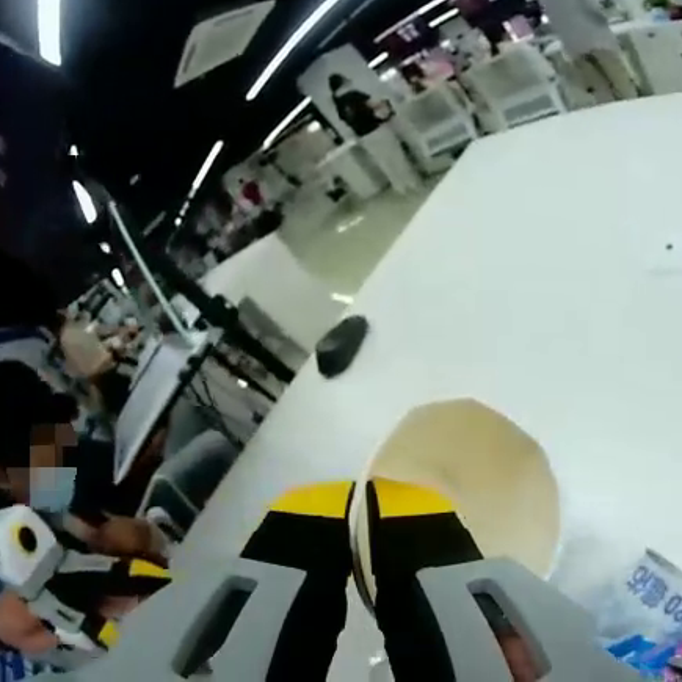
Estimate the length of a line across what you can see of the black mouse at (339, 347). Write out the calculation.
True span ~ 9.0 cm
Edges: (319, 368), (365, 322)
Apparent span = sqrt((365 - 319)**2 + (368 - 322)**2) = 65 px
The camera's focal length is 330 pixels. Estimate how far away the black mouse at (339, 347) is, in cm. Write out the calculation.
Depth = focal length * true span / apparent span = 330 * 9.0 / 65 = 45.7 cm
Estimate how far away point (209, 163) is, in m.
4.318
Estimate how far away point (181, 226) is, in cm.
432.6
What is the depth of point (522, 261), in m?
0.360
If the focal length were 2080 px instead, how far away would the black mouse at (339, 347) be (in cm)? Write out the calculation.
Depth = focal length * true span / apparent span = 2080 * 9.0 / 65 = 288.0 cm
